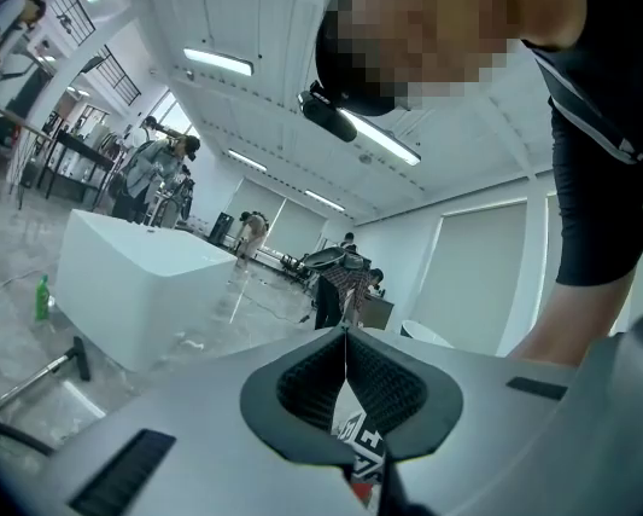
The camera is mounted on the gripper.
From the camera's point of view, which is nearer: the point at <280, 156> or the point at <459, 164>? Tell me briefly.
The point at <459, 164> is in front.
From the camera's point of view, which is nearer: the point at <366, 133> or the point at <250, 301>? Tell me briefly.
The point at <366, 133> is in front.
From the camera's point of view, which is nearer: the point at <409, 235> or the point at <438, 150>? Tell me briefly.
The point at <438, 150> is in front.
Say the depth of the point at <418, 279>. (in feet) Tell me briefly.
The point at <418, 279> sits about 9.3 ft away.
